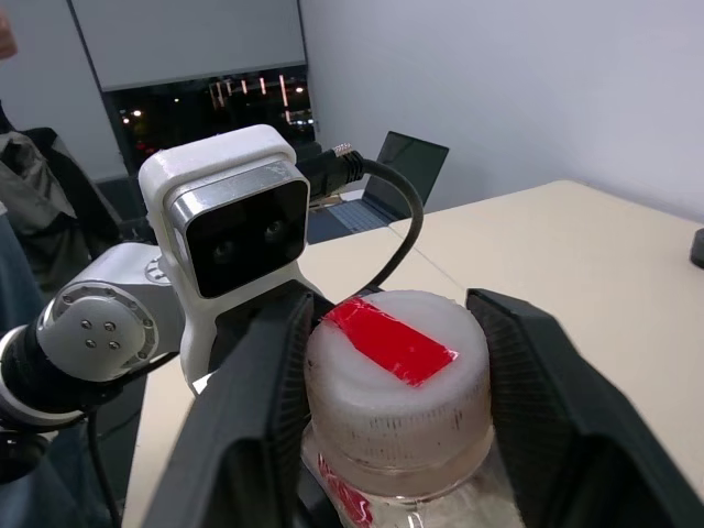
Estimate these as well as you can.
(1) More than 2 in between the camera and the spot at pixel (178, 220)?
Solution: yep
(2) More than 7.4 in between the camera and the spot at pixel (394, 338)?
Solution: nope
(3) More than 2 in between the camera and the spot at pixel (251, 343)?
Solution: yep
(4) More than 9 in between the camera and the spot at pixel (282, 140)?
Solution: nope
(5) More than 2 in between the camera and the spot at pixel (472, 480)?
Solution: yep
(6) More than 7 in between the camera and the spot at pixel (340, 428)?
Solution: nope
